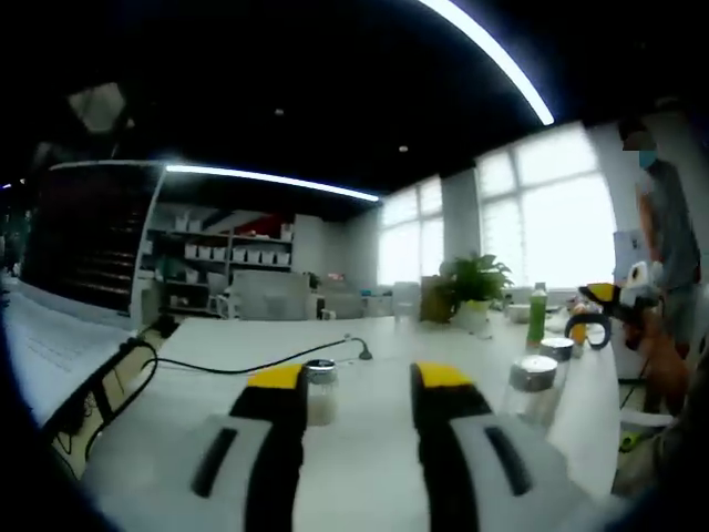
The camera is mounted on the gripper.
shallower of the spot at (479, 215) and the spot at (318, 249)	The spot at (479, 215)
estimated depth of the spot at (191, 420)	0.19 m
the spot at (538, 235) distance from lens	1.97 m
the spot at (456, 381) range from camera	0.09 m
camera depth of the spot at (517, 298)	2.13 m
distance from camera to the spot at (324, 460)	0.18 m
